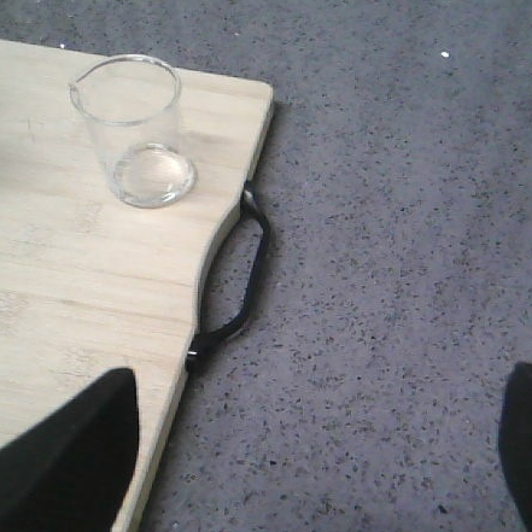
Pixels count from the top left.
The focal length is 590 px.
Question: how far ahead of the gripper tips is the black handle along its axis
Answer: Roughly 13.5cm

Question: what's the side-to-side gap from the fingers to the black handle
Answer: 5.6cm to the left

